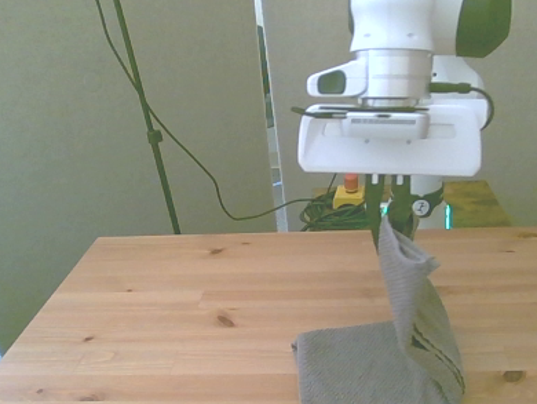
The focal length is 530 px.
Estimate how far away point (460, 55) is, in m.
0.622
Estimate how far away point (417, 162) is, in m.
0.574
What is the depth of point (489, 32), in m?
0.582
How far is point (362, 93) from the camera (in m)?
0.544
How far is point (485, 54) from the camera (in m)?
0.612
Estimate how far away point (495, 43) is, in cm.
60.0
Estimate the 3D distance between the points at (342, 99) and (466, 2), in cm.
17.2
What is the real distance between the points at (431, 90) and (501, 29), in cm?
11.3
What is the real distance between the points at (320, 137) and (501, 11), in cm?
23.7
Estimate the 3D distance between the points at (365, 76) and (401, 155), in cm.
9.0
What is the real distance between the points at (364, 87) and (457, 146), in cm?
11.6
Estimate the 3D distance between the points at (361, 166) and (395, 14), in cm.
15.3
